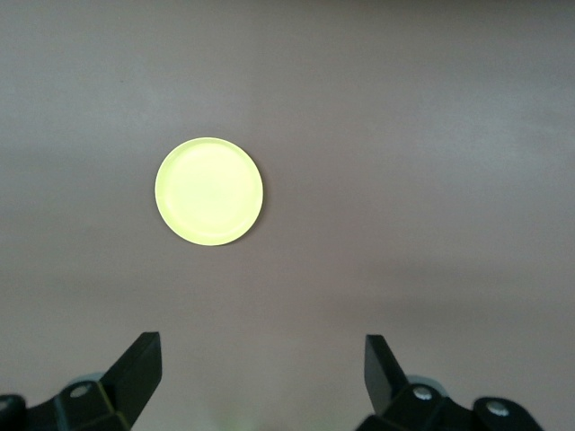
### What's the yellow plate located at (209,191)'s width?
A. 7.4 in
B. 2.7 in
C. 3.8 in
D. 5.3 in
A.

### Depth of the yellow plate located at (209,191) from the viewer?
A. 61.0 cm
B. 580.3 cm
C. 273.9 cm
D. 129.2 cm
A.

